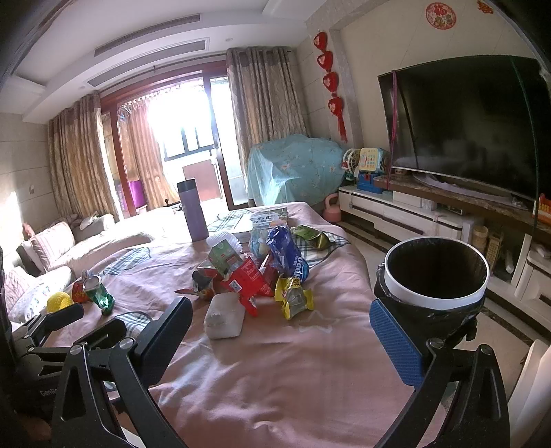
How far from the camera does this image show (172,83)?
203.0 cm

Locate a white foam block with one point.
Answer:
(224,315)

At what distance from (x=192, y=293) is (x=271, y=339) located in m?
0.197

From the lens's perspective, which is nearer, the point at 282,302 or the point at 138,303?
the point at 282,302

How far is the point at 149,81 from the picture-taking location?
1.768 m

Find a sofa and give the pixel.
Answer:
(45, 248)

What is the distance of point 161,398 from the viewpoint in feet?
0.539

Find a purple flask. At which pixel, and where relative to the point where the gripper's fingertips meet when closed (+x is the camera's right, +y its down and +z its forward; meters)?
(193,208), offset (-0.270, -0.124, 0.493)

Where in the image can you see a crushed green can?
(100, 293)

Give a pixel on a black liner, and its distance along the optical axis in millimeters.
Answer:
(436, 272), 353 millimeters

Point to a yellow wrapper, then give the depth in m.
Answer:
(293, 296), 0.277 m

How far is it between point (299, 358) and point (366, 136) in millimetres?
1995

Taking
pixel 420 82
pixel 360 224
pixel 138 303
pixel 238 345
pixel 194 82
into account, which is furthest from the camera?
pixel 194 82

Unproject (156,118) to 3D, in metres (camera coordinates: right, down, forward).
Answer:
(-2.231, -2.151, 2.922)

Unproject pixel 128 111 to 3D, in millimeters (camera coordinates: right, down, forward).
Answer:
(-2438, -2032, 2334)

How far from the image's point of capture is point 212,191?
3.719 m

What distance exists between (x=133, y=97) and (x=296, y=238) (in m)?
3.172

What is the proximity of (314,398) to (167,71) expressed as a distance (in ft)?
10.357

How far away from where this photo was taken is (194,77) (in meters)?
2.086

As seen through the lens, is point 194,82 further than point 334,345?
Yes

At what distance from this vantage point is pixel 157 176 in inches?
131.37

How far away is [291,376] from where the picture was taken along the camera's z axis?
0.654 feet

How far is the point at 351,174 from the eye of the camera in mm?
1733
